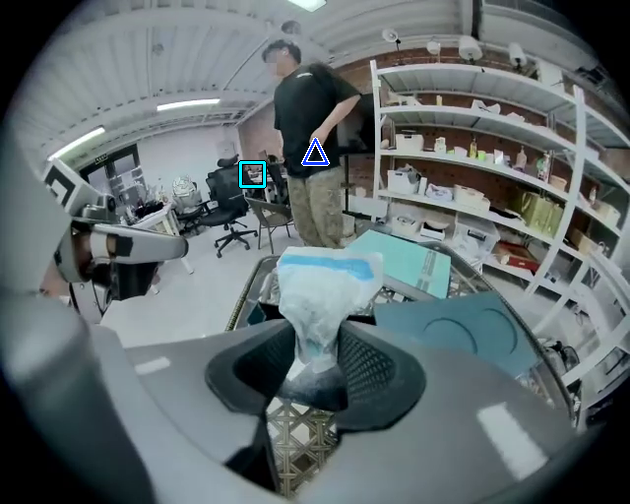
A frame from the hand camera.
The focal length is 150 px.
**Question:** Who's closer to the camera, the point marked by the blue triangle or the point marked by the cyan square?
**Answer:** the point marked by the blue triangle

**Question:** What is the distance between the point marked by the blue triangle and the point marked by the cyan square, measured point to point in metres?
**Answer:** 3.05 metres

